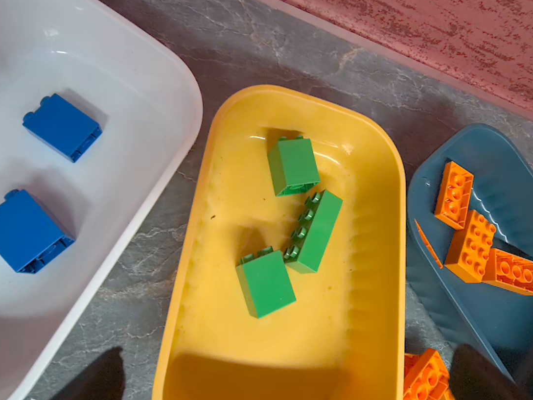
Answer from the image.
Prompt: Would the white tub near (136,53) be on the right or left hand side of a person facing the camera head-on?
Response: right

Prompt: To push the white tub near (136,53) out of the shot without it ever being centred, should the camera turn left or right?
Response: right

